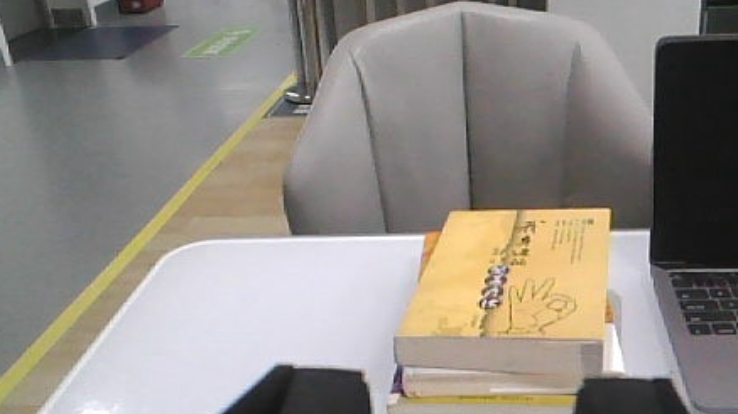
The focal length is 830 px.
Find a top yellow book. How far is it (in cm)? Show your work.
Pixel: (512, 291)
Edge pixels: (419, 282), (604, 292)
Apparent span = sqrt((604 - 419)^2 + (292 - 282)^2) = 185 px
Actual span ≈ 14.3 cm
Depth = focal length * actual span / apparent span = 830 * 14.3 / 185 = 64.2 cm
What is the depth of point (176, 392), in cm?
63.4
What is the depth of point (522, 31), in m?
1.092
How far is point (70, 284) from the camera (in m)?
2.468
